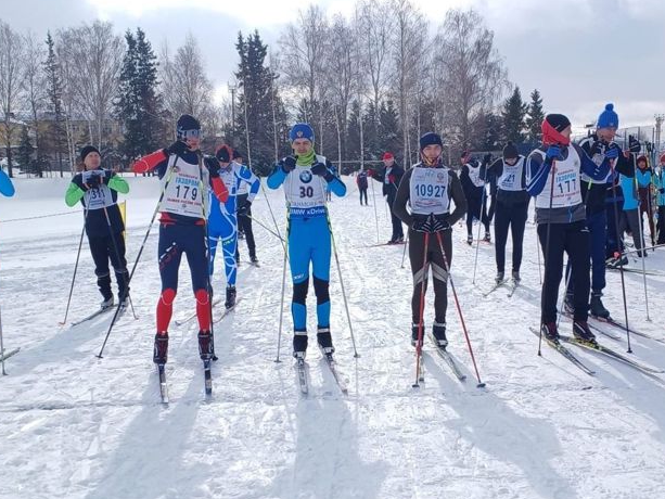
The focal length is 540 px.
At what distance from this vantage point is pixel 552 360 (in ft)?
16.2

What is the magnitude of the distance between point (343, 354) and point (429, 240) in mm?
1414

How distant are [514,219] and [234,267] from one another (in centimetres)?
428

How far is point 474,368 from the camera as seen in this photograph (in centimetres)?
478

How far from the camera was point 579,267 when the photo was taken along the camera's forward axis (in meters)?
5.38

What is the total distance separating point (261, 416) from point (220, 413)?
32 cm

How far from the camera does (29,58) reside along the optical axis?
4042cm

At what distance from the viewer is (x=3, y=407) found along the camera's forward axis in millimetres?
4445

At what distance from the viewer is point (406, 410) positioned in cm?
407

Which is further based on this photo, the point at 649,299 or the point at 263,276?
the point at 263,276

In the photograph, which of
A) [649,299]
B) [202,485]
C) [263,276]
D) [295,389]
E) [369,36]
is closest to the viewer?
[202,485]

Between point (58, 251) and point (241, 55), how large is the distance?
135ft

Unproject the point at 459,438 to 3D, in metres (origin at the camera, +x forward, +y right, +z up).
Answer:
(3.58, 0.84, -1.25)

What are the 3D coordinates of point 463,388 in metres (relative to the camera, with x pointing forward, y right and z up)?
(4.42, 1.08, -1.14)

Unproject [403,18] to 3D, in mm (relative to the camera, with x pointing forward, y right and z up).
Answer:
(36412, 4855, 15816)

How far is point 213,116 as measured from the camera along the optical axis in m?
52.3

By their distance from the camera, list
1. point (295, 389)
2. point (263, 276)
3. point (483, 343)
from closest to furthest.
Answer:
point (295, 389) → point (483, 343) → point (263, 276)

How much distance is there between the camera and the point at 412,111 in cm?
3963

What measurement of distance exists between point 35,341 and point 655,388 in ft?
20.3

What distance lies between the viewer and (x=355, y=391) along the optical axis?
4.49 meters

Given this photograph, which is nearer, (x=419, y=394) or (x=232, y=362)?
(x=419, y=394)

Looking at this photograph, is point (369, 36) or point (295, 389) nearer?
point (295, 389)

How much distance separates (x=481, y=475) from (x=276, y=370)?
236cm
